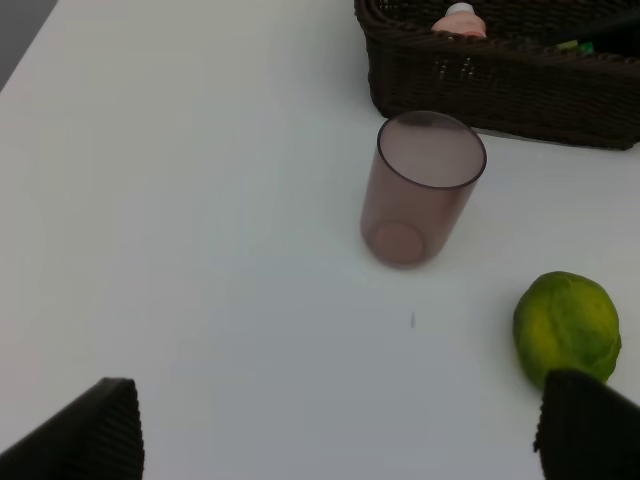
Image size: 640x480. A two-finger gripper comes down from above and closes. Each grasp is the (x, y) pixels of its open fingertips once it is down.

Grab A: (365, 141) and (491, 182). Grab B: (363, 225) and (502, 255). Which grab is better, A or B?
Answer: A

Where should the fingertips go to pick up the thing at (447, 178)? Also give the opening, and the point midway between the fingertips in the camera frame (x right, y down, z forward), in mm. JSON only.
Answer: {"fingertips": [[354, 159], [488, 202]], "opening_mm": 90, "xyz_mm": [61, -41, 392]}

